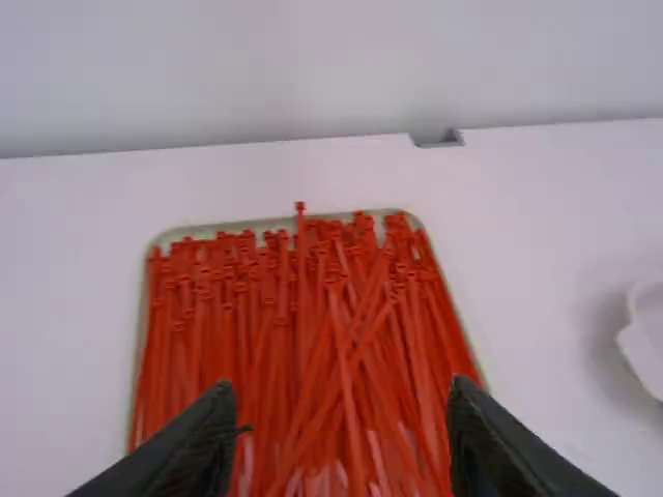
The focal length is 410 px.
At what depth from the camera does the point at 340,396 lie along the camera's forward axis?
0.946ft

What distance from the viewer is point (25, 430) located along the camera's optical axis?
27.4 cm

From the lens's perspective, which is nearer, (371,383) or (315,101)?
(371,383)

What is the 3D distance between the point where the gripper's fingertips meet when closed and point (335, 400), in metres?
0.203

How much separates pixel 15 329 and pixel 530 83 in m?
0.605

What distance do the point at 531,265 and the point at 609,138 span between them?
280 mm

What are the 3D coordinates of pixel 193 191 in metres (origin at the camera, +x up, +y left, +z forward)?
(0.064, 0.154, 0.422)

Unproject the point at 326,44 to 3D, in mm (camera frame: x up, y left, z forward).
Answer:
(220, 14, 425)

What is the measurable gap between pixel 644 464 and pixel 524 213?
0.811 feet

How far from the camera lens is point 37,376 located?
29.5cm

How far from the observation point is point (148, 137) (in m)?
0.467

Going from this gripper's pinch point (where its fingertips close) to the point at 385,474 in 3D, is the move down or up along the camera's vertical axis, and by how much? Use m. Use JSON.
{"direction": "down", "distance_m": 0.111}

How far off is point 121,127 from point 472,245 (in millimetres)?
405

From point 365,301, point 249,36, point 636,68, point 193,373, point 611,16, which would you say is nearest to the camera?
point 193,373

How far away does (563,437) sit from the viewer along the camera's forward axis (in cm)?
30.2

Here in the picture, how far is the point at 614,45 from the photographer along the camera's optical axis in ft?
1.617

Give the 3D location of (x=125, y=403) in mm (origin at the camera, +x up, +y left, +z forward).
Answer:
(-108, 154, 287)

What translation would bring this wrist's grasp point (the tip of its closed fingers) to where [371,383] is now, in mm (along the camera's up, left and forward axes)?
(-61, -22, 200)

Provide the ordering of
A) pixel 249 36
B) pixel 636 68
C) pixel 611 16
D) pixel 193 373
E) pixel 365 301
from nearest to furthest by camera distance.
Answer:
1. pixel 193 373
2. pixel 365 301
3. pixel 249 36
4. pixel 611 16
5. pixel 636 68

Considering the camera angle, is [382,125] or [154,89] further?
[382,125]

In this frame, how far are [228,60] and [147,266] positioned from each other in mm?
229

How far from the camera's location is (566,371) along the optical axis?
33.4 cm

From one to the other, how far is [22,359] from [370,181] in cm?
35.0

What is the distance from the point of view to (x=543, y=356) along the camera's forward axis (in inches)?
13.40

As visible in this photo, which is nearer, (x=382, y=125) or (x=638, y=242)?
(x=638, y=242)

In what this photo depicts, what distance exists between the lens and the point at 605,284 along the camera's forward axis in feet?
1.284

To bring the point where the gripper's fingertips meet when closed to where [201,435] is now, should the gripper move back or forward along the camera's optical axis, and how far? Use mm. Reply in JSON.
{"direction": "back", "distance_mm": 25}
